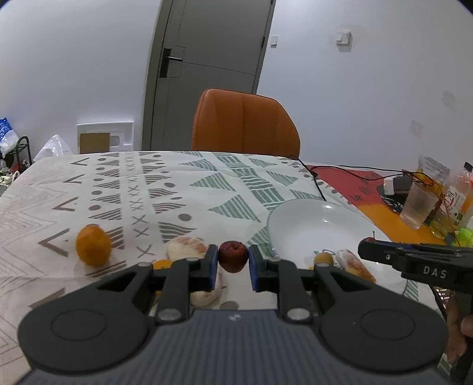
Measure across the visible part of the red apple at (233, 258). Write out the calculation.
True size ~ 2.0 cm
Edges: (233, 240), (233, 272)
Apparent size = 272 - 240 = 32 px
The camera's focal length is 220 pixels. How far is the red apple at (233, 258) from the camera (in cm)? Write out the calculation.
Depth = focal length * true size / apparent size = 220 * 2.0 / 32 = 13.8 cm
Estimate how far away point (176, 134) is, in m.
1.634
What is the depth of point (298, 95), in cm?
126.0
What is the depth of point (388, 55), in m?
0.646
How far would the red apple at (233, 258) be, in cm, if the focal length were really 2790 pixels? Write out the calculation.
Depth = focal length * true size / apparent size = 2790 * 2.0 / 32 = 174.4 cm
